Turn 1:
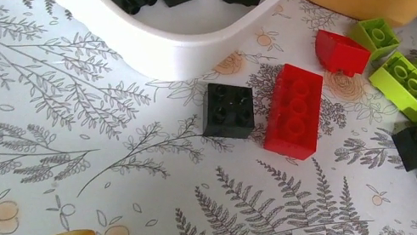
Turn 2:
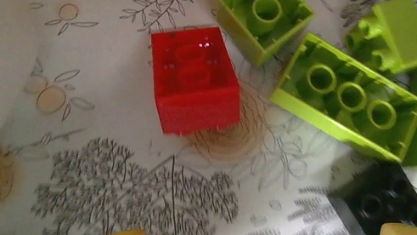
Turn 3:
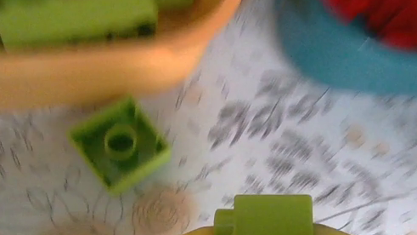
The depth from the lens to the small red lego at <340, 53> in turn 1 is 26 centimeters.
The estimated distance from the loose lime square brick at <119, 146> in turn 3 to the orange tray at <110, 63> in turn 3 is 5 centimeters.
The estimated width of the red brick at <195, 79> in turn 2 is 3 centimeters.
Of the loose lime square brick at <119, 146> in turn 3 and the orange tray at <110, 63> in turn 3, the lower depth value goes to the orange tray.
